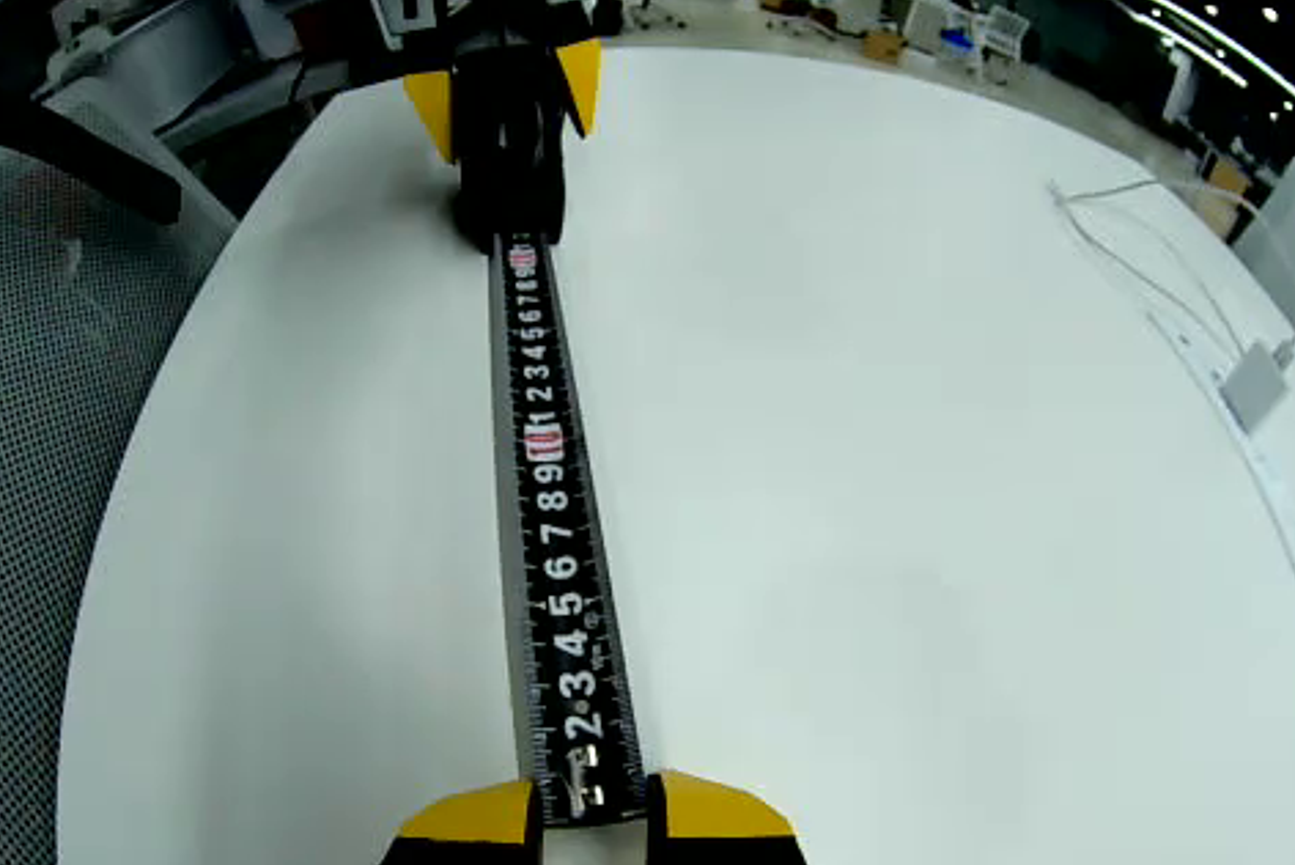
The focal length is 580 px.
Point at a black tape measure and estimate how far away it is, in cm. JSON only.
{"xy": [585, 767], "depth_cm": 11.6}
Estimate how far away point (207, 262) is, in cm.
28.4
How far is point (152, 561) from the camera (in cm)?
15.1
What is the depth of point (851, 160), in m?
0.27
